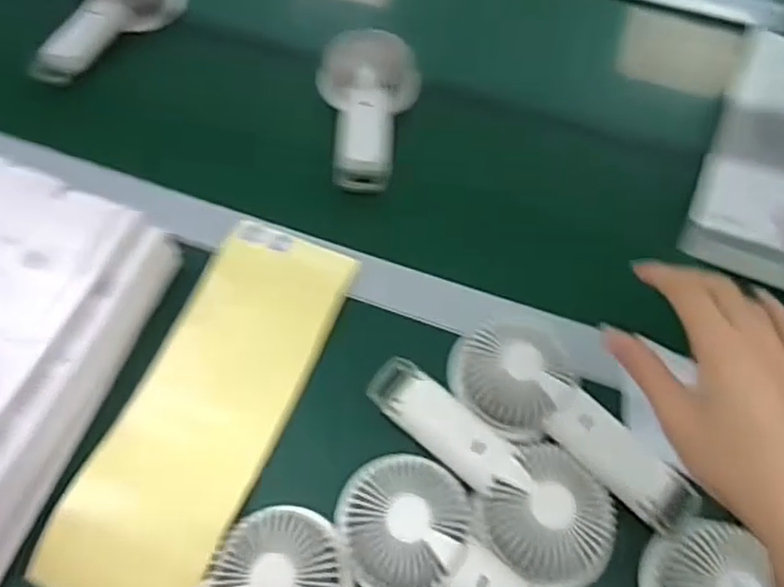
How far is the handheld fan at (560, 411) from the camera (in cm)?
48.6
